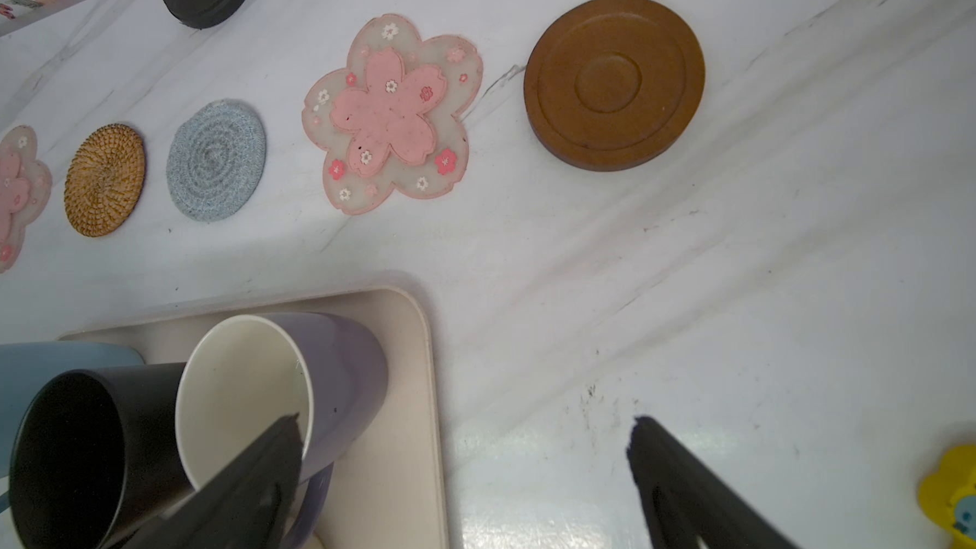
Prompt: sideways and vertical correction to aim the gripper at the brown disc at (614, 83) (cm)? Leave out the unit. Positive means right and up.
Response: [10.2, 6.0]

Prompt: Would the gripper still be short of the brown disc at (614, 83) after advancing 30 cm in the direction it points? Reply YES or NO.
Response: NO

